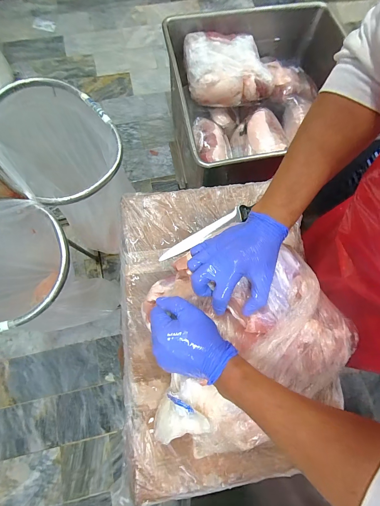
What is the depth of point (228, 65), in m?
0.893
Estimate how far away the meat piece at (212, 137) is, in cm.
90.0
